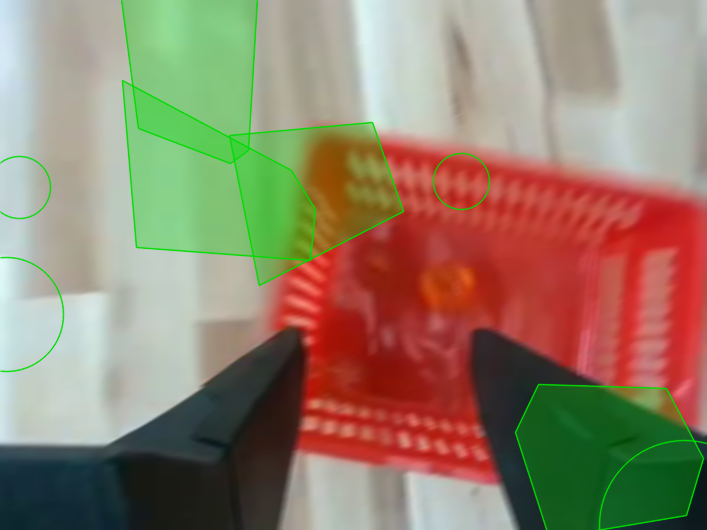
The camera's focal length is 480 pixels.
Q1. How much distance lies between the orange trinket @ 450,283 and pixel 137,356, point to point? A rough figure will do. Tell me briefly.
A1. Estimated: 15 centimetres.

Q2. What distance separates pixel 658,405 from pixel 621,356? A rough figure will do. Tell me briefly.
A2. Best guess: 3 centimetres.

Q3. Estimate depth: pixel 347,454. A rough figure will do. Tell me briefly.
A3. Looks like 17 centimetres.

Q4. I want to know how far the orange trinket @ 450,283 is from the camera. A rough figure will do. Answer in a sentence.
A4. Its depth is about 23 centimetres.

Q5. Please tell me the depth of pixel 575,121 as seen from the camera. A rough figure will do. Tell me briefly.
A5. Estimated at 24 centimetres.

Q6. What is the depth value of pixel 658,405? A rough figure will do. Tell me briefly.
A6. 18 centimetres, roughly.

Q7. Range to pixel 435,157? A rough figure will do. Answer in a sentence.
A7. That's 19 centimetres.

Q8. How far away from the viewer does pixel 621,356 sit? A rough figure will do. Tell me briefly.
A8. Roughly 21 centimetres from the viewpoint.

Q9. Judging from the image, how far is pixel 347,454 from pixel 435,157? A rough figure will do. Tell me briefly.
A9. approx 12 centimetres

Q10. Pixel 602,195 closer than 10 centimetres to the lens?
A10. no

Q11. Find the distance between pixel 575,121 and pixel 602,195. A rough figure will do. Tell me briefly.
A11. About 6 centimetres apart.

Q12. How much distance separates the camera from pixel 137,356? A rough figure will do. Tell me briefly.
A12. Somewhere near 22 centimetres.

